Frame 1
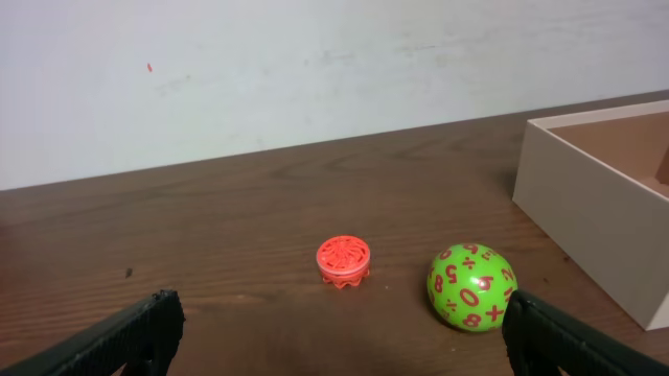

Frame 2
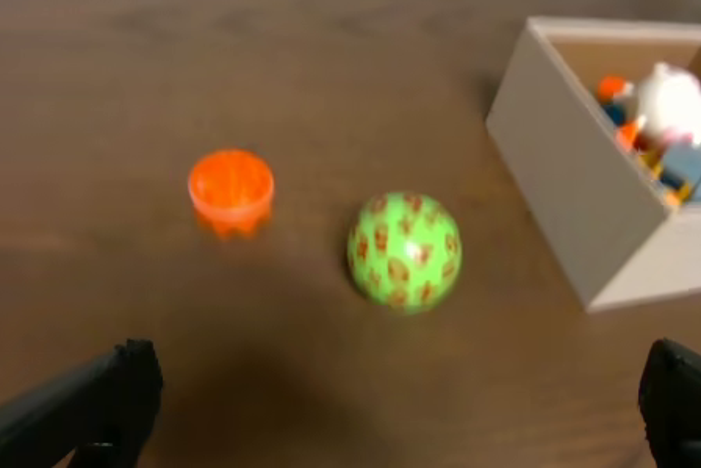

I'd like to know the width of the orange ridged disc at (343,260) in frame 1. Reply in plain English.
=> The orange ridged disc at (343,260) in frame 1: about 4.9cm.
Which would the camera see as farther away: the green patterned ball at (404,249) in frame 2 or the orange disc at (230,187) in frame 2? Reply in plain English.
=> Looks like the orange disc.
